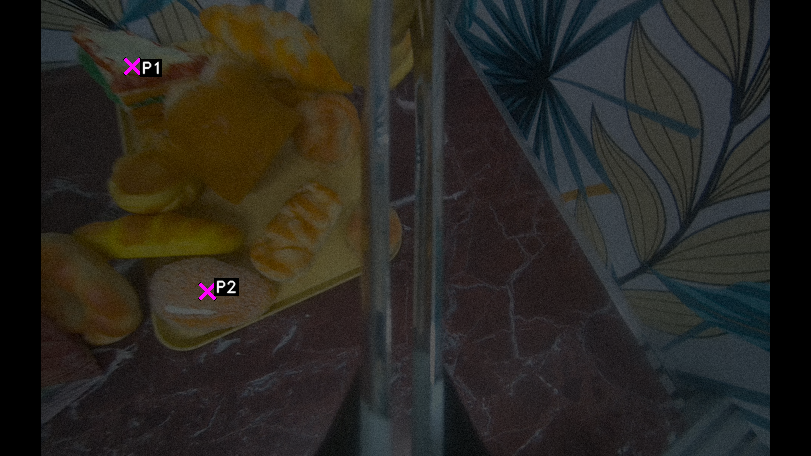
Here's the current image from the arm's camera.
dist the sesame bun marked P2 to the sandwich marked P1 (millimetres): 247
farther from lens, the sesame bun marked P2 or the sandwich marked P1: sandwich
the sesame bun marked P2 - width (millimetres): 67
